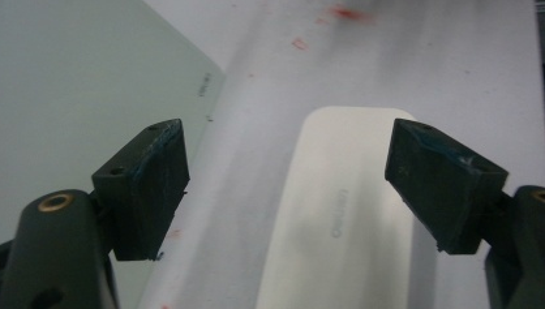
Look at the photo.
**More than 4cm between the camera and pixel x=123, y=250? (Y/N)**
Y

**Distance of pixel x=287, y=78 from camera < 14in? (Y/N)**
Y

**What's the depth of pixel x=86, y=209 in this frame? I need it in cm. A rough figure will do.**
7cm

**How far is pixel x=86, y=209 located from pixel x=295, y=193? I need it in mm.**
98mm

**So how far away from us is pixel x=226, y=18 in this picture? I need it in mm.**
279mm

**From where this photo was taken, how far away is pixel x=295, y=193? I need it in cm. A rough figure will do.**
15cm

